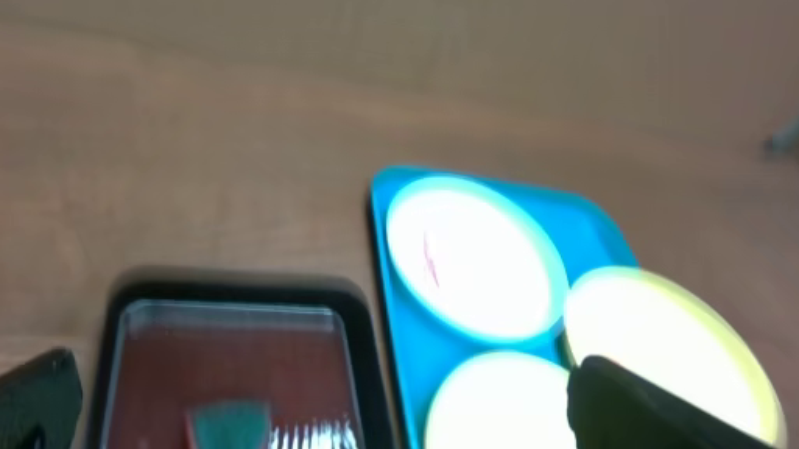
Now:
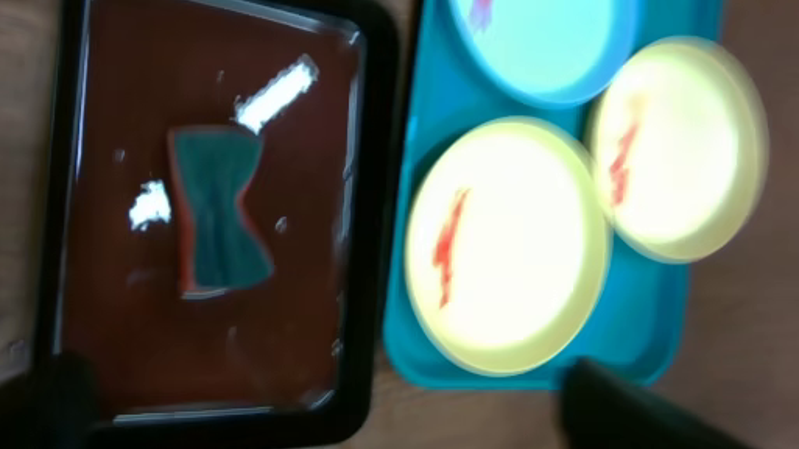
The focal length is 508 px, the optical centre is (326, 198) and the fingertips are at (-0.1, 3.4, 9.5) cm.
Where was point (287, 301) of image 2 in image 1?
out of view
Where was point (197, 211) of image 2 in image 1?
out of view
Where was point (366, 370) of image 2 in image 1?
out of view
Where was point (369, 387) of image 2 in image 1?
out of view
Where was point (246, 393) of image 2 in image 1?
out of view
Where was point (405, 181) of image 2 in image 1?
[412, 431]
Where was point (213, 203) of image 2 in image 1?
out of view
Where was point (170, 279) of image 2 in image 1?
out of view
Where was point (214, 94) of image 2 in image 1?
[223, 378]
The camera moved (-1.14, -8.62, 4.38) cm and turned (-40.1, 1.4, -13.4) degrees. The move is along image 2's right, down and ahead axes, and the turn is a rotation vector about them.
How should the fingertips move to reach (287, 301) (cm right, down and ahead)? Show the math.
Same point in image 1: out of view, so can't triangulate
Depth by eye ~ 32.5 cm
Right of the camera = (x - centre x) * depth / focal length = (287 - 326) * 32.5 / 508 = -2.5 cm
Down from the camera = (y - centre y) * depth / focal length = (301 - 198) * 32.5 / 508 = 6.6 cm
Offset = (right, down, depth) - fingertips = (-2.5, 6.6, 32.5) - (-0.1, 3.4, 9.5) = (-2.4, 3.2, 23.0) cm
If I closed now, would that point be between the fingertips? no
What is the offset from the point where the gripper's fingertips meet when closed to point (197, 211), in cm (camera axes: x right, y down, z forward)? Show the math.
Same point in image 1: out of view, so can't triangulate
Depth by eye ~ 29.7 cm
Right of the camera = (x - centre x) * depth / focal length = (197 - 326) * 29.7 / 508 = -7.5 cm
Down from the camera = (y - centre y) * depth / focal length = (211 - 198) * 29.7 / 508 = 0.8 cm
Offset = (right, down, depth) - fingertips = (-7.5, 0.8, 29.7) - (-0.1, 3.4, 9.5) = (-7.4, -2.6, 20.2) cm
If I closed now, would that point be between the fingertips? no
